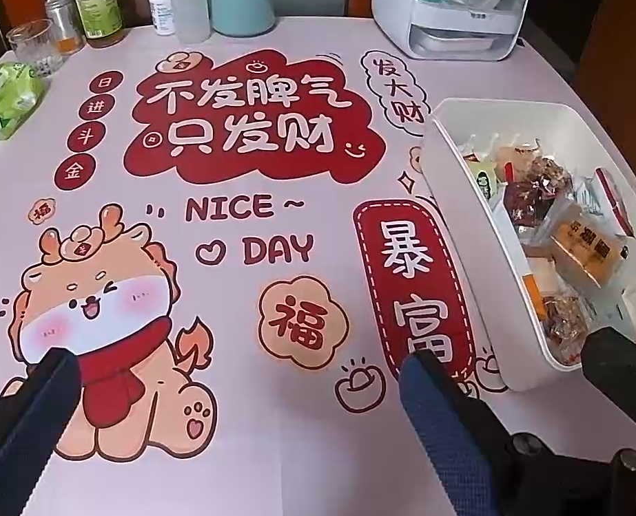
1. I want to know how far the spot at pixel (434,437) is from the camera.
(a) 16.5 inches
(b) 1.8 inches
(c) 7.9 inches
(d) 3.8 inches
(d)
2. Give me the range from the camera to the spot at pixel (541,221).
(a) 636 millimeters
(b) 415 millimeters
(b)
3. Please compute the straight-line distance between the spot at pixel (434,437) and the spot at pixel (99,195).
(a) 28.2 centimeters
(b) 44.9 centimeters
(b)
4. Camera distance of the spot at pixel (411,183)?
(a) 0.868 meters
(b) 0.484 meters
(b)
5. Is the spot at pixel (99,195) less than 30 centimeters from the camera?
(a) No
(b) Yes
(a)
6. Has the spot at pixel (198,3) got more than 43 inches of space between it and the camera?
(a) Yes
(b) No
(b)
